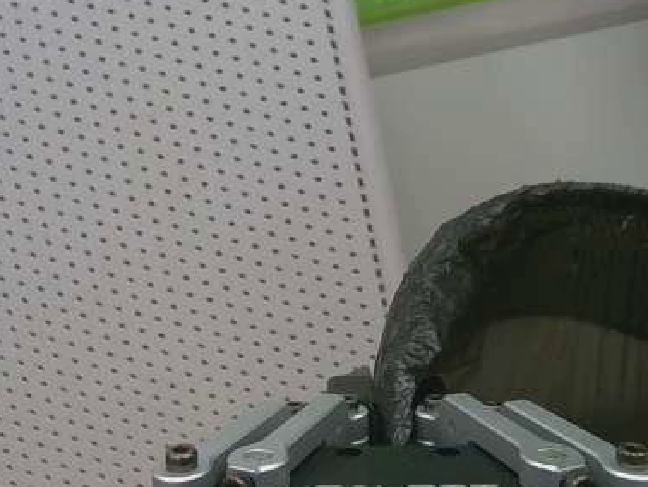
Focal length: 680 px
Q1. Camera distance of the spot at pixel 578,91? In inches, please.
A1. 42.5 in

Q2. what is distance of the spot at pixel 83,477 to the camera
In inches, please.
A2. 25.1 in

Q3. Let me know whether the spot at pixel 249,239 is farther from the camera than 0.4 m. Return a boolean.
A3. true

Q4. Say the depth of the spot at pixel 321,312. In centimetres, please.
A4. 61.1 cm

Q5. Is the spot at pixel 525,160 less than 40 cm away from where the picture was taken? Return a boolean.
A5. false

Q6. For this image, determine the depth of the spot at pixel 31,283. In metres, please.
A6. 0.626 m

